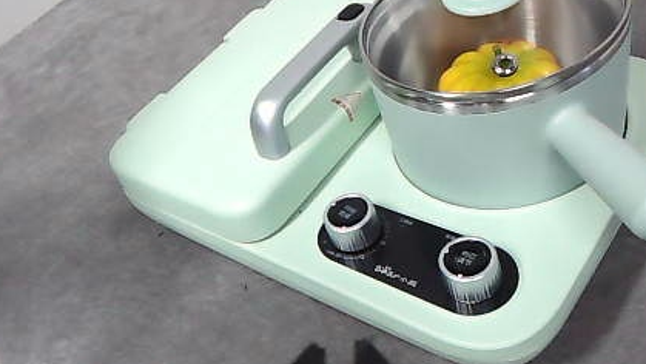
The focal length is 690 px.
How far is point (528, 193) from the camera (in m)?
0.41
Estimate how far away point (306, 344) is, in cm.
46.5
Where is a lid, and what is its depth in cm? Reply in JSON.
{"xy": [565, 2], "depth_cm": 42.5}
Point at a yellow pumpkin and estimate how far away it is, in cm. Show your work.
Position in the image: (469, 74)
Edges: (442, 75), (554, 56)
Apparent span = sqrt((554 - 442)^2 + (75 - 56)^2) = 114 px
True span ≈ 6.9 cm
Distance from the camera = focal length * true span / apparent span = 690 * 6.9 / 114 = 41.8 cm
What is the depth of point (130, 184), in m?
0.52
